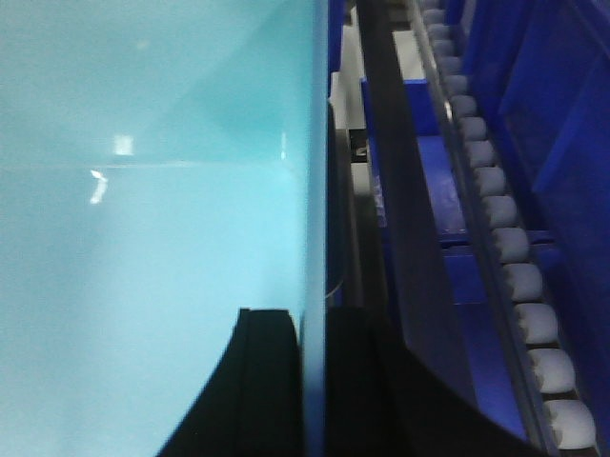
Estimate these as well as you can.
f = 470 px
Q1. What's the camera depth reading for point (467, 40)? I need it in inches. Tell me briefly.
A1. Estimated at 22 inches.

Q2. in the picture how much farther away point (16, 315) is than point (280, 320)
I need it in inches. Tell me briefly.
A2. 4 inches.

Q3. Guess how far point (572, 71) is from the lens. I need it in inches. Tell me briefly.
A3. That's 14 inches.

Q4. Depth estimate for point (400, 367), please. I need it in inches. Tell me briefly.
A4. 3 inches or so.

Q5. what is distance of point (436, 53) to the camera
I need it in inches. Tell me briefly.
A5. Estimated at 23 inches.

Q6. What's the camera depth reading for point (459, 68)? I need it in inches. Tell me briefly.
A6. The depth is 22 inches.

